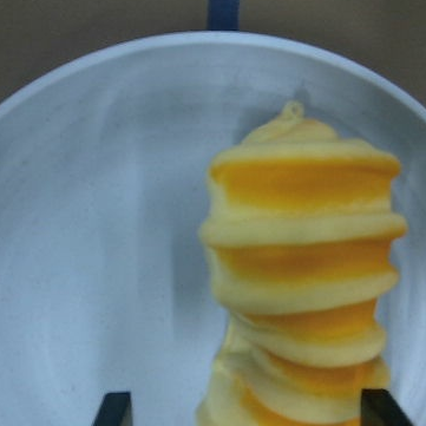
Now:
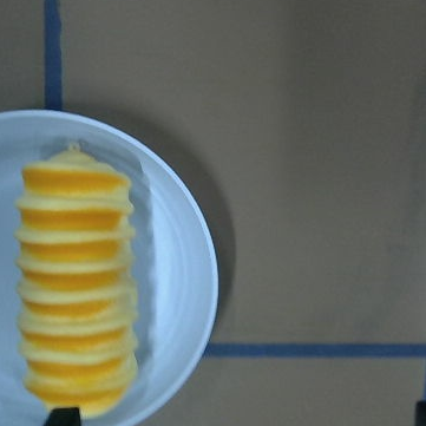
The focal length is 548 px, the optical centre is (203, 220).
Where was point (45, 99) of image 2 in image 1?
[209, 17]
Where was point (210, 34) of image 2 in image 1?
out of view
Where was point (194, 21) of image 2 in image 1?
out of view
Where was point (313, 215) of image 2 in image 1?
out of view
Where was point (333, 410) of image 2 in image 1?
out of view
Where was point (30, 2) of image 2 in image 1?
out of view
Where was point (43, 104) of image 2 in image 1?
[204, 26]
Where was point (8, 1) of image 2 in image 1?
out of view
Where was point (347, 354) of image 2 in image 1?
out of view
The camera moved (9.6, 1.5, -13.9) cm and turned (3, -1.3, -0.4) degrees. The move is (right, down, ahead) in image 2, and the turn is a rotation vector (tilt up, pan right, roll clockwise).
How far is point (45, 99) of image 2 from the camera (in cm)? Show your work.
Match in image 1: (209, 17)
Lens distortion: small
Corrected for the turn = (209, 17) rotated by (-3, 1.3, 0.4) degrees = (223, 49)
Shift in x = 223 − 45 = 178 px
Pixels from centre = 223 − 203 = 20 px
Depth = (focal length × move right − pixels from centre × move ahead) / shift = (548 × 9.6 − 20 × (-13.9)) / 178 = (5260.8 − (-278)) / 178 = 5538.8 / 178 = 31.1 cm
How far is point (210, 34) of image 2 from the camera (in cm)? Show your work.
Match in image 1: out of view, so can't triangulate
Depth by eye ≈ 31.0 cm
